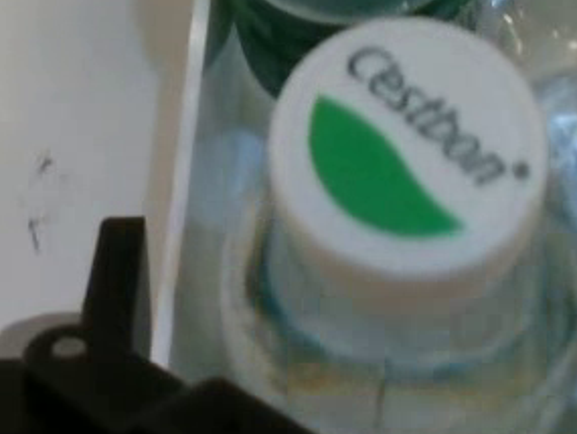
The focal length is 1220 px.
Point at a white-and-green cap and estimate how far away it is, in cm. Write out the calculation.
Pixel: (407, 155)
Edges: (408, 19), (408, 313)
Size in pixels = 313 - 19 = 294 px
True size ≈ 3.4 cm
Depth = focal length * true size / size in pixels = 1220 * 3.4 / 294 = 14.1 cm
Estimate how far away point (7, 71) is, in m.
0.362
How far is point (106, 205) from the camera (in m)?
0.340
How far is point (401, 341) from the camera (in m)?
0.153
